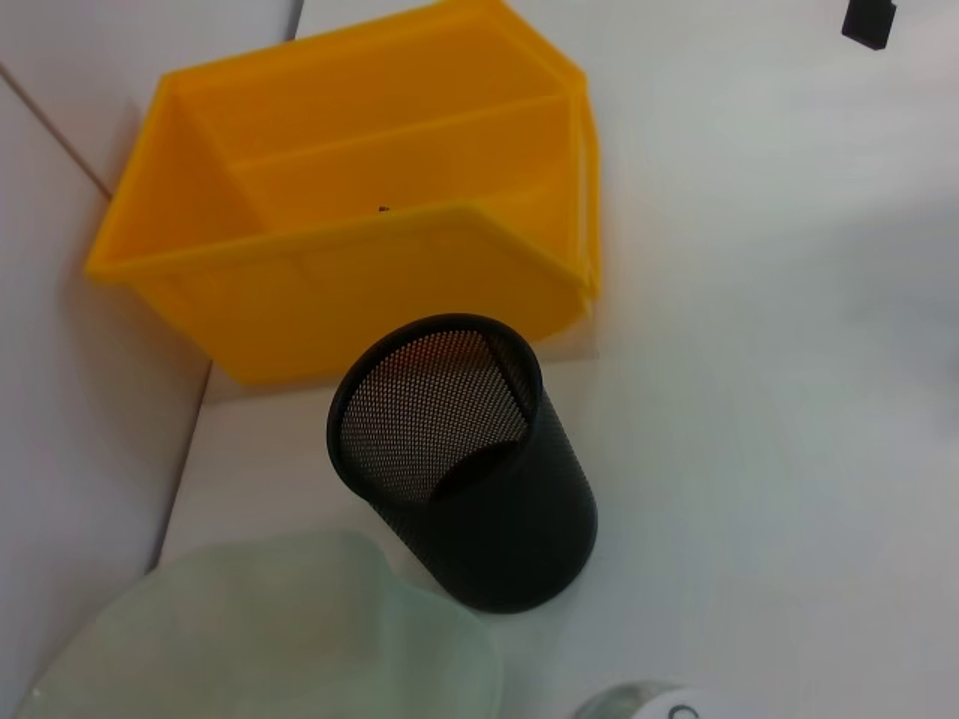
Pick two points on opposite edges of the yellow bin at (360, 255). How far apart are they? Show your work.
Actual size ≈ 25.0 cm
Edge pixels: (94, 241), (597, 150)
Size in pixels = sqrt((597 - 94)^2 + (241 - 150)^2) = 511 px
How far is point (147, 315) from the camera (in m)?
0.48
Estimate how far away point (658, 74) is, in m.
0.54
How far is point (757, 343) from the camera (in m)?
0.42
